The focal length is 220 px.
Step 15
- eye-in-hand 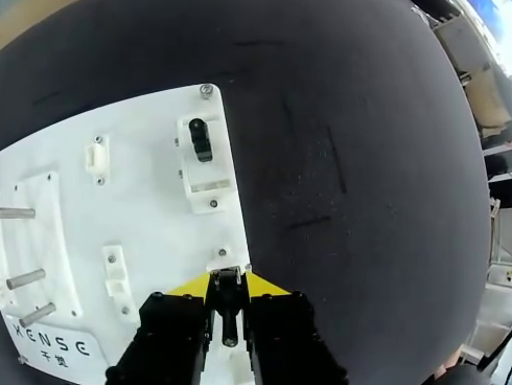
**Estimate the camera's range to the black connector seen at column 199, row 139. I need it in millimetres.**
around 96 millimeters

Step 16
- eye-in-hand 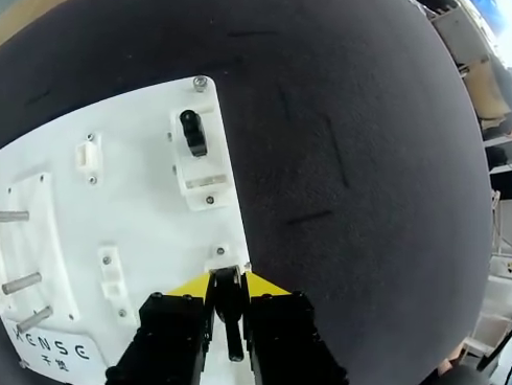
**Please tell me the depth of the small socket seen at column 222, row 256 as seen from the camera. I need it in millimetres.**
around 132 millimeters

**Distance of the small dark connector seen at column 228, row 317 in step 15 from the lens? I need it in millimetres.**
around 93 millimeters

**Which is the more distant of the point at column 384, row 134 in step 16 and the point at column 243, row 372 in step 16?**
the point at column 384, row 134 in step 16

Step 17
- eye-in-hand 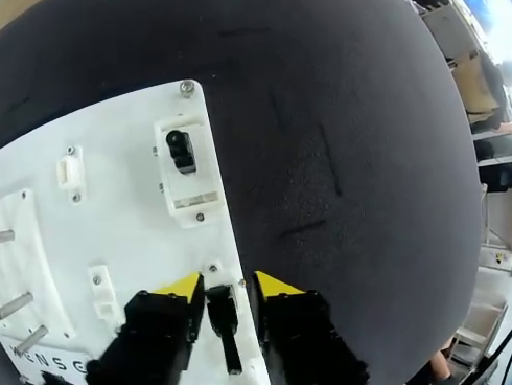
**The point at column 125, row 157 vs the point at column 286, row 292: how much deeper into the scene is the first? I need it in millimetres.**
around 26 millimeters

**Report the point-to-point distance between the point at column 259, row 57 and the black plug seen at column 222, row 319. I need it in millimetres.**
around 180 millimeters

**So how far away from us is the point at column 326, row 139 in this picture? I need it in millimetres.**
around 160 millimeters

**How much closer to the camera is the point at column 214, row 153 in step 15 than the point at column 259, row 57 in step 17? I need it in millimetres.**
26 millimeters

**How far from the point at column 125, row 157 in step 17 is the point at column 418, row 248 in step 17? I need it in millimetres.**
around 280 millimeters

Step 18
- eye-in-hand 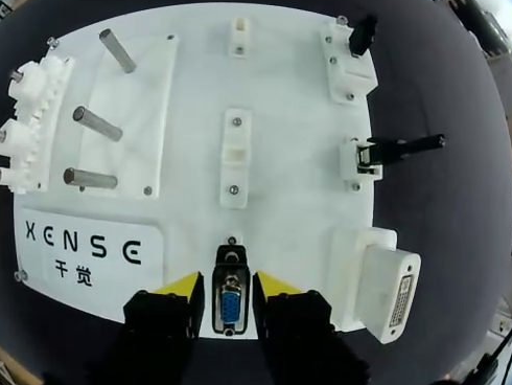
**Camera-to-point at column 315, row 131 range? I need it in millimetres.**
around 134 millimeters

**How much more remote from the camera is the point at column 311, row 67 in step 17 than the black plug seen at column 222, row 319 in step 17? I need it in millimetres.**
around 58 millimeters

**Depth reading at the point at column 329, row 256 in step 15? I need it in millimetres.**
around 162 millimeters

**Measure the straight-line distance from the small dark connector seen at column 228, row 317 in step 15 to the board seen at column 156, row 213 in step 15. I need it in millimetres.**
around 82 millimeters

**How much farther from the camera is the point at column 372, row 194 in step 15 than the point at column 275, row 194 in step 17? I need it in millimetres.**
25 millimeters

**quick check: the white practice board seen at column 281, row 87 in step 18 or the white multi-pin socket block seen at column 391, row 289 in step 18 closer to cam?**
the white multi-pin socket block

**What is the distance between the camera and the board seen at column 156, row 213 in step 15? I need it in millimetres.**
around 135 millimeters

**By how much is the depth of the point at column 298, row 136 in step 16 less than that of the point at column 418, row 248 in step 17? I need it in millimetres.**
29 millimeters

